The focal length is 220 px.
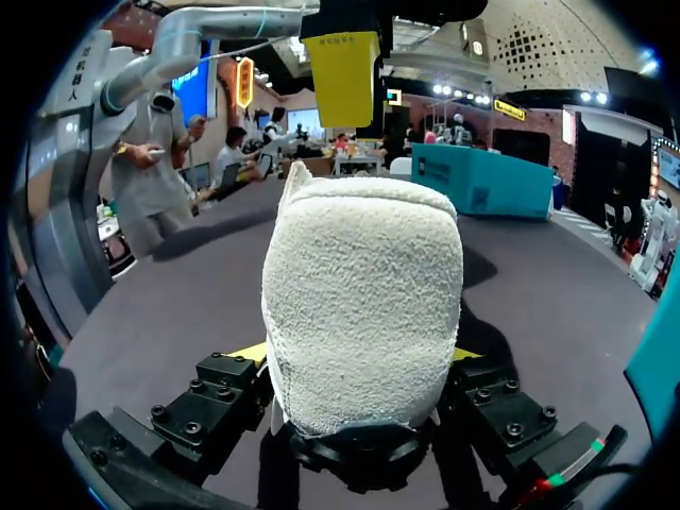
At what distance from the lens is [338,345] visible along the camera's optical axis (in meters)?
0.06

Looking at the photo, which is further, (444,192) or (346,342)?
(444,192)

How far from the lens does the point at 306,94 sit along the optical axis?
5199 mm

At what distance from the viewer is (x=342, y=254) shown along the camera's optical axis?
6.1cm

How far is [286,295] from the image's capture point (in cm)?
6.4

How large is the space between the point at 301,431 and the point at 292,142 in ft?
10.12

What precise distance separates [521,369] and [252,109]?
540.7 centimetres

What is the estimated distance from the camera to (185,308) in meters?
0.18

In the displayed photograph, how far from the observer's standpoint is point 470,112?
4640 mm

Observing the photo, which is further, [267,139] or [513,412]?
[267,139]

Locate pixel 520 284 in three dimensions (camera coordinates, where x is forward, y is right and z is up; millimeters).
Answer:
(208, 192, -27)

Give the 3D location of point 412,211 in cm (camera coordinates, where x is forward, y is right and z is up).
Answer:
(6.2, 1.7, 1.4)

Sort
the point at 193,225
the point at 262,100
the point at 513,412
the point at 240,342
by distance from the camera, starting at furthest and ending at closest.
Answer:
the point at 262,100
the point at 193,225
the point at 240,342
the point at 513,412

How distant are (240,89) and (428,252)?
18.019 feet

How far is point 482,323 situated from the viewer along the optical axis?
0.17 metres

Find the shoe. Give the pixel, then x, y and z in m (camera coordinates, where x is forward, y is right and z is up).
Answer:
[361, 288], at (0.061, 0.002, -0.007)

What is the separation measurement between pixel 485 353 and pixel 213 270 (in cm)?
30.5

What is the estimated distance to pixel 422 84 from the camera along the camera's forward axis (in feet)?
15.95
